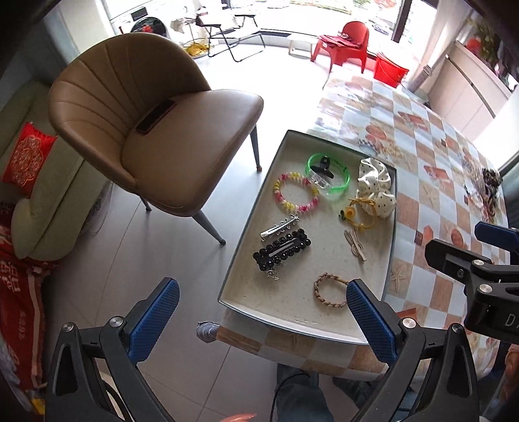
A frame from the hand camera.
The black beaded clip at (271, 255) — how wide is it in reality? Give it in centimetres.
2.8 centimetres
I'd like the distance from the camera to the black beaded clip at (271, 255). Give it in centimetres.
26.4 centimetres
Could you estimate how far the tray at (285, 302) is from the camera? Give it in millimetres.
255 millimetres
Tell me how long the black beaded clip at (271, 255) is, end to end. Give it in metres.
0.079 metres
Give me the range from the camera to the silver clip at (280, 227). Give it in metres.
0.283 metres
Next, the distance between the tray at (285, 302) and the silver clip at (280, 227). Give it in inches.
4.2 inches
